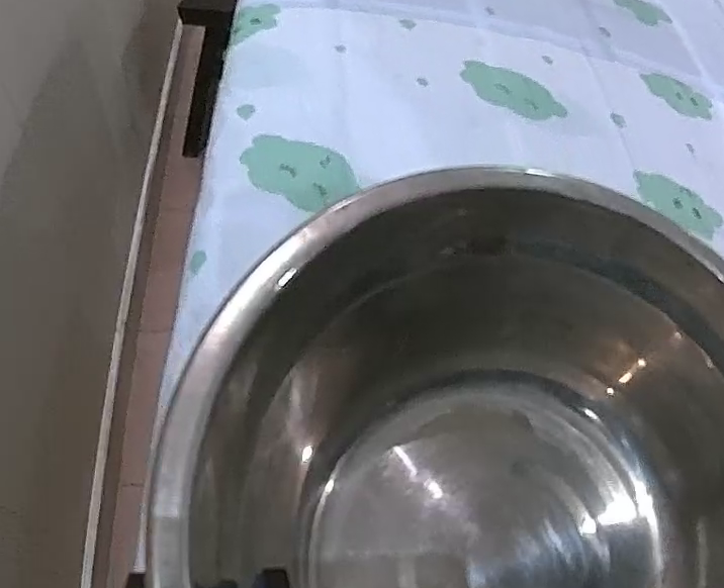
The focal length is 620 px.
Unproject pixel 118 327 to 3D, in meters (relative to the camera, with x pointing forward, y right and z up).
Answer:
(0.975, -0.403, -0.049)

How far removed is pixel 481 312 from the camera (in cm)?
17.4

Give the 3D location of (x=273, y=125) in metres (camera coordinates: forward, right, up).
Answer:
(0.345, -0.046, 0.098)

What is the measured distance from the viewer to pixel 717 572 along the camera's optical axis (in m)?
0.154

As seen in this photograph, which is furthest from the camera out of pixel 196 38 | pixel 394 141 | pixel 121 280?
pixel 196 38

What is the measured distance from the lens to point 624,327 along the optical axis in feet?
0.577

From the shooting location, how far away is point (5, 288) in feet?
1.858

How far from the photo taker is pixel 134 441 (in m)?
0.987

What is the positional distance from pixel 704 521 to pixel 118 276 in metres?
0.972

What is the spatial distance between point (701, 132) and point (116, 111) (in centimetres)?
86.7

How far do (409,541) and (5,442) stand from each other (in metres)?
0.558

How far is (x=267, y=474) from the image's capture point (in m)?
0.139

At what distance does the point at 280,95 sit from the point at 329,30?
0.258 ft

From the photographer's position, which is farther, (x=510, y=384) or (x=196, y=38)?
(x=196, y=38)

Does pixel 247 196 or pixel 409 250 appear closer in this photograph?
pixel 409 250

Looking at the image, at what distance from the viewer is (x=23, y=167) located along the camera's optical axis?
60.8 centimetres

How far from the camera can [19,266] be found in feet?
1.979
